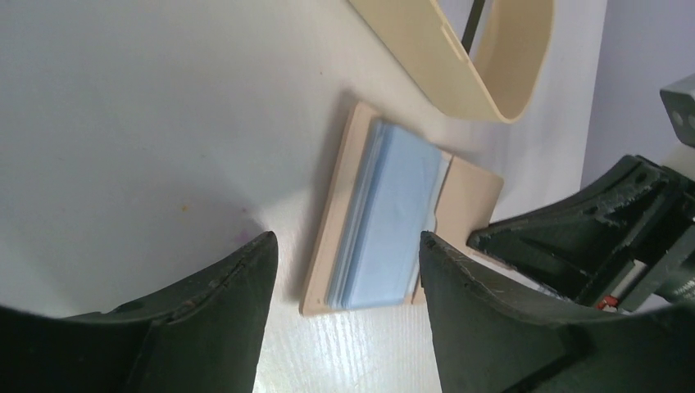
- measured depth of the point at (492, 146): 29.6 centimeters
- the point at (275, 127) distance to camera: 14.2 centimeters
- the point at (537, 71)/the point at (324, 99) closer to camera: The point at (324, 99)
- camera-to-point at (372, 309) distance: 21.7 centimeters
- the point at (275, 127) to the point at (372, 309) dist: 13.1 centimeters
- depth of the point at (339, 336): 19.9 centimeters
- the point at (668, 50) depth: 48.4 centimeters
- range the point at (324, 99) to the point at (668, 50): 58.1 centimeters
